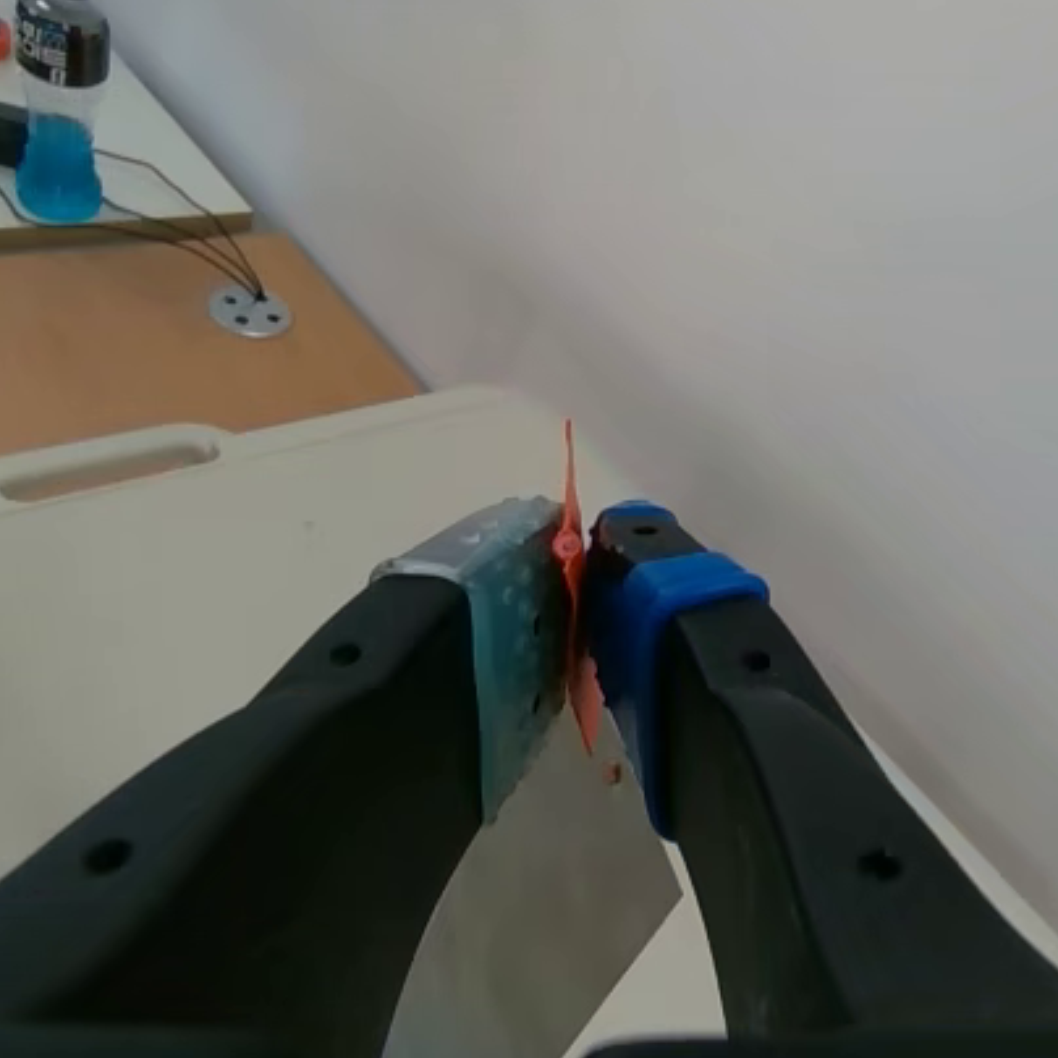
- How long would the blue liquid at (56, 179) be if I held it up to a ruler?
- Roughly 0.090 metres at its longest.
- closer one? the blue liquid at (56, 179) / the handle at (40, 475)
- The handle sits closer.
